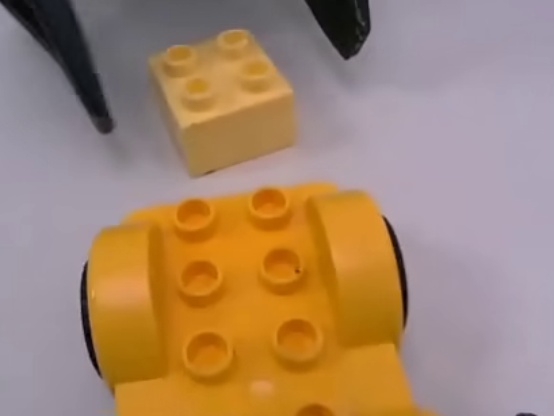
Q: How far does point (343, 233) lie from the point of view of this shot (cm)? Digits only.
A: 9.9
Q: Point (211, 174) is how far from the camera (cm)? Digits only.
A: 15.5
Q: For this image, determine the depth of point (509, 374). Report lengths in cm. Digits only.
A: 11.3
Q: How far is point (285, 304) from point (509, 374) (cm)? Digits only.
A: 5.3
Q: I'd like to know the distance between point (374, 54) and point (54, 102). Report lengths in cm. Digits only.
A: 11.1
